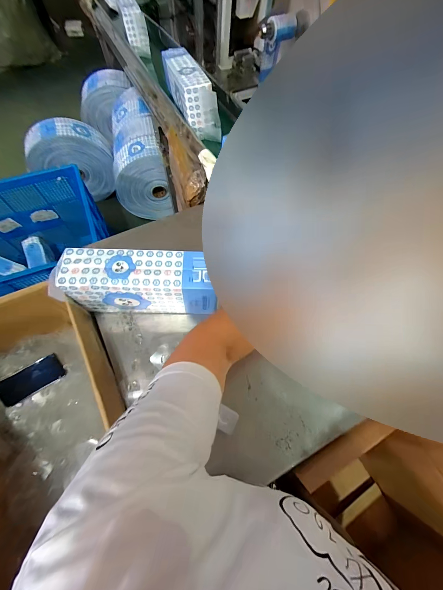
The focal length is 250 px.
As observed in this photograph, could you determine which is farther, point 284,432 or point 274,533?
point 284,432

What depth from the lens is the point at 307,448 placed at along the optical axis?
1.752ft

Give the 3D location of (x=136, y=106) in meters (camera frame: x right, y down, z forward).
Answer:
(-0.517, -1.146, 1.529)

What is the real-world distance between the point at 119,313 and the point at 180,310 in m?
0.153

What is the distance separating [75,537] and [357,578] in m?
0.264

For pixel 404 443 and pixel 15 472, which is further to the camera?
pixel 15 472

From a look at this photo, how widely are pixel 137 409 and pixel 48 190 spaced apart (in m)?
1.582

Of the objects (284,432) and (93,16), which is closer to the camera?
(284,432)

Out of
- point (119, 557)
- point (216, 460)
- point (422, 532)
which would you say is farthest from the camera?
point (422, 532)

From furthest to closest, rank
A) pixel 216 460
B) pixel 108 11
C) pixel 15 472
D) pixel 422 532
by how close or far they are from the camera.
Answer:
pixel 108 11
pixel 422 532
pixel 15 472
pixel 216 460

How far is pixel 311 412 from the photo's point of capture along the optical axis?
0.563 meters

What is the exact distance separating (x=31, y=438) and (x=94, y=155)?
1.644m

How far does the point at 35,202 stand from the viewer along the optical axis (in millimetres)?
1422

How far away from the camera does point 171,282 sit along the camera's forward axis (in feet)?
1.671

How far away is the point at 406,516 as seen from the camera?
809 millimetres

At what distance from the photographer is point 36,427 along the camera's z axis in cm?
70.2

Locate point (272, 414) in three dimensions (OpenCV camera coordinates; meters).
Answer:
(0.113, 0.267, 0.563)

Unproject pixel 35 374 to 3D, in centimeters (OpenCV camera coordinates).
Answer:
(-50.1, 21.3, 67.9)

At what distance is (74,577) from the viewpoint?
135 millimetres

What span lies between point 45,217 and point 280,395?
5.483ft

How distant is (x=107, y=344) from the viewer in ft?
1.990

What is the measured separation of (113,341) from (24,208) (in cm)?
135.5

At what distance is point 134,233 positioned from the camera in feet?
2.421
